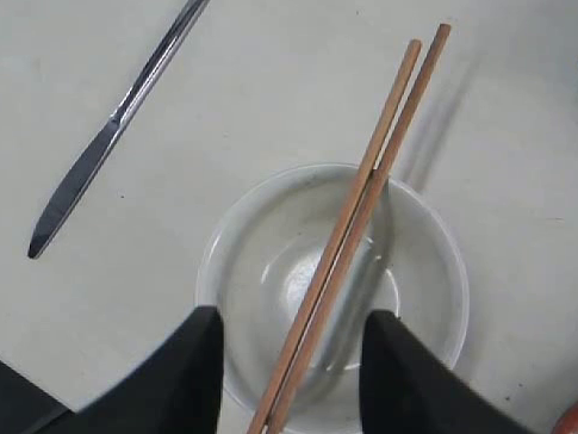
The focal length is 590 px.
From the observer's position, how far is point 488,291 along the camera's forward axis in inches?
12.39

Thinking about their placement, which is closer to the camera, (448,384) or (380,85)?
(448,384)

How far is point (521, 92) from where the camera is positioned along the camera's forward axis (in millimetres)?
342

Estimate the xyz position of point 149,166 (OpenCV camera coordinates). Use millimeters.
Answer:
(-89, -32, 372)

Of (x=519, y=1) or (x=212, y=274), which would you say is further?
(x=519, y=1)

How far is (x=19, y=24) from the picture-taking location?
42.3 cm

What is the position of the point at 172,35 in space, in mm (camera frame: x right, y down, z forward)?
(-79, -123, 394)

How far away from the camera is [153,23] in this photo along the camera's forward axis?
40.2 cm

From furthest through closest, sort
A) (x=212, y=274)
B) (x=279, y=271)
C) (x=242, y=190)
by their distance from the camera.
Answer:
(x=242, y=190) → (x=279, y=271) → (x=212, y=274)

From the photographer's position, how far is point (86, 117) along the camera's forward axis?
15.37 inches

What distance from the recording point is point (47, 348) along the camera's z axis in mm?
352

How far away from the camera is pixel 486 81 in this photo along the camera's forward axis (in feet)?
1.14

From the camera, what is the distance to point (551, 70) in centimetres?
34.2

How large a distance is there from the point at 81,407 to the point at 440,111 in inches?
10.57

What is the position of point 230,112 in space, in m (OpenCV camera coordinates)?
(-0.037, -0.066, 0.372)

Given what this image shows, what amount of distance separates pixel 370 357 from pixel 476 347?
0.22m

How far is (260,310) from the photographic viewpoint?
318 millimetres

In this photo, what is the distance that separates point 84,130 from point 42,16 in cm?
10.3

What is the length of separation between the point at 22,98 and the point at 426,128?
273mm

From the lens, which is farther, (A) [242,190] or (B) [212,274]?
(A) [242,190]

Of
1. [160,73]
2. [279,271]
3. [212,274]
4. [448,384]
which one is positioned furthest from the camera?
[160,73]

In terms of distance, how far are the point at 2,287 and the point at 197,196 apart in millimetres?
135

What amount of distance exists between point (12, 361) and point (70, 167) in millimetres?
124
